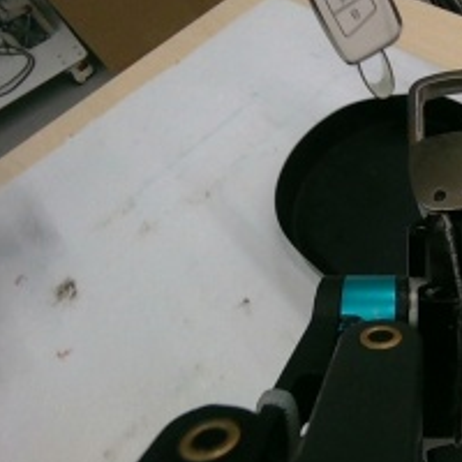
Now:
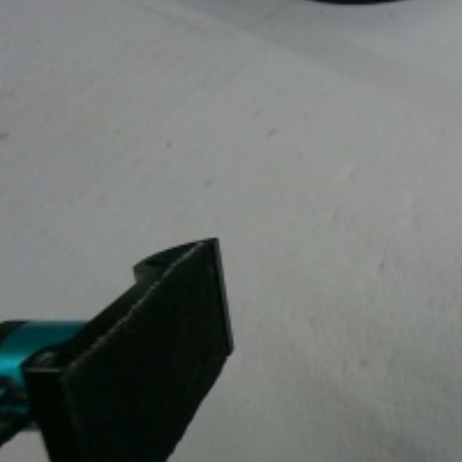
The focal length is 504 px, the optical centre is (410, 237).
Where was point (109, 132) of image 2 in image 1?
out of view
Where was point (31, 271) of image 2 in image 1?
out of view
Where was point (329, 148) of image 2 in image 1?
out of view
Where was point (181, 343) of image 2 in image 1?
on the gripper
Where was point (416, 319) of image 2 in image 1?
out of view
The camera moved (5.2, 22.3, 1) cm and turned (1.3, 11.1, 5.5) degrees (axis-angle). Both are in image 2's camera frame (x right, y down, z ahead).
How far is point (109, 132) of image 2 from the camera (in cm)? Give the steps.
Same point in image 1: out of view, so can't triangulate
Depth ≈ 21.5 cm
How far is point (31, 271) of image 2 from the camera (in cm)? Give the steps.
Same point in image 1: out of view, so can't triangulate
Depth ≈ 17.9 cm
